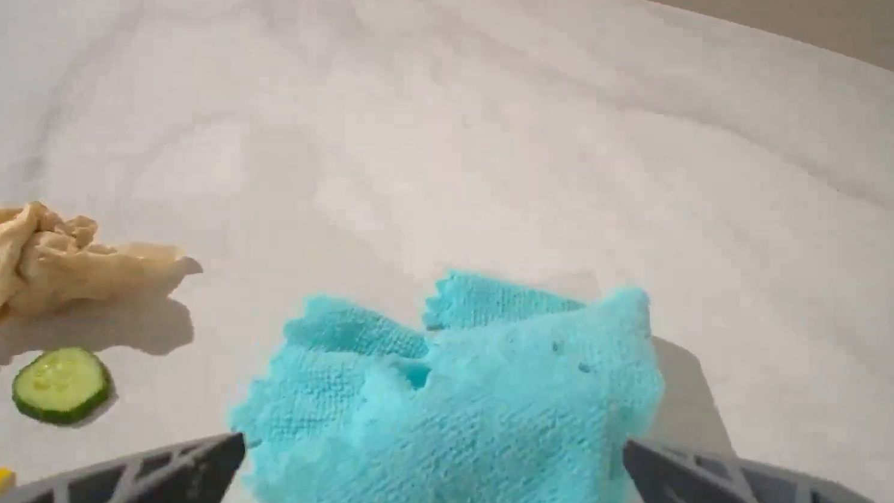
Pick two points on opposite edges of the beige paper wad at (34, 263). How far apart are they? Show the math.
True size ≈ 3.9 cm
Opposite edges: (18, 206), (49, 314)
Apparent size = √((49 - 18)² + (314 - 206)²) = 112 px
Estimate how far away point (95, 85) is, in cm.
33.5
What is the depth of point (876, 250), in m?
0.301
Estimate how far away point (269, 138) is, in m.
0.308
